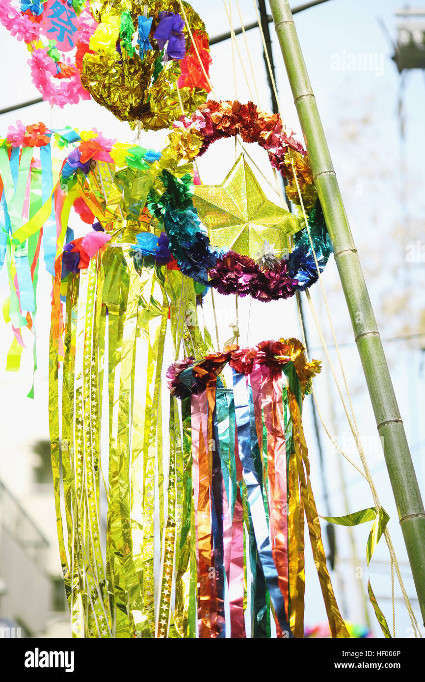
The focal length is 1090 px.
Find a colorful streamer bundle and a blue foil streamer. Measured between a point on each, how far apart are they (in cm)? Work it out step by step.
Colorful streamer bundle: at (114, 380), depth ≈ 296.8 cm
Blue foil streamer: at (257, 498), depth ≈ 275.8 cm
Gap in the image plane ≈ 48.0 cm
Depth gap = 296.8 - 275.8 = 21.0 cm
Total distance = √(gap in the image plane² + depth gap²) = √(48.0² + 21.0²) = 52.4 cm
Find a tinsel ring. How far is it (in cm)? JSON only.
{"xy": [290, 168], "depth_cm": 312.3}
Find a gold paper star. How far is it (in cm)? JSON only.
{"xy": [243, 214], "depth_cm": 310.8}
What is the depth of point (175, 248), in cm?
294.1
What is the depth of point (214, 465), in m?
2.840
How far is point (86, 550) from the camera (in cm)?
281.8
